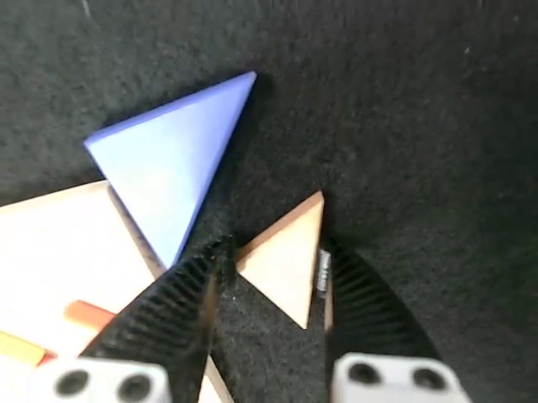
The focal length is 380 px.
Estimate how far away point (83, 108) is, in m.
0.106
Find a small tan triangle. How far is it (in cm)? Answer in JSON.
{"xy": [286, 264], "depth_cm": 12.0}
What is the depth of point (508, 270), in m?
0.125
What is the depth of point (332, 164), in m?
0.110
